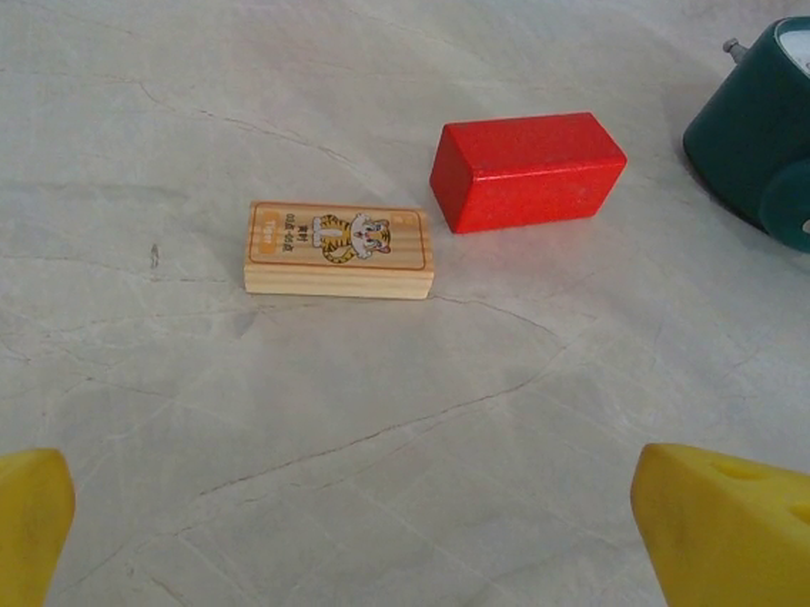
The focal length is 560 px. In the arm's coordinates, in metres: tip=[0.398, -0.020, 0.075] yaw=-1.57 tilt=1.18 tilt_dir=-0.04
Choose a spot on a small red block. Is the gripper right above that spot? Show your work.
Small red block: at (526, 171)
Spot straight below the gripper: (327, 566)
Error right in the picture ≈ 0.064 m
Error up in the picture ≈ 0.114 m
Picture right, in the arm's axes = (cos(yaw), sin(yaw)) = (cos(-1.57), sin(-1.57)) = (0.001, -1.000)
Picture up, in the arm's axes = (-sin(yaw), cos(yaw)) = (1.000, 0.001)
Move = error right × picture right + error up × picture up = 0.064 × (0.001, -1.000) + 0.114 × (1.000, 0.001) = (0.114, -0.064) m
New position = tip + move = (0.398, -0.020) + (0.114, -0.064) = (0.512, -0.084) m
Distance to move = √(0.114² + (-0.064)²) = 0.131 m
Lined up (within 0.02 m)? 0.131 ≥ 0.02, so no
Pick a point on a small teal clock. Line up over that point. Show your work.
Small teal clock: at (760, 137)
Spot straight below the gripper: (327, 566)
Error right in the picture ≈ 0.155 m
Error up in the picture ≈ 0.134 m
Picture right, in the arm's axes = (cos(yaw), sin(yaw)) = (cos(-1.57), sin(-1.57)) = (0.001, -1.000)
Picture up, in the arm's axes = (-sin(yaw), cos(yaw)) = (1.000, 0.001)
Move = error right × picture right + error up × picture up = 0.155 × (0.001, -1.000) + 0.134 × (1.000, 0.001) = (0.134, -0.155) m
New position = tip + move = (0.398, -0.020) + (0.134, -0.155) = (0.532, -0.175) m
Distance to move = √(0.134² + (-0.155)²) = 0.205 m
Lined up already (within 0.02 m)? 0.205 ≥ 0.02, so no
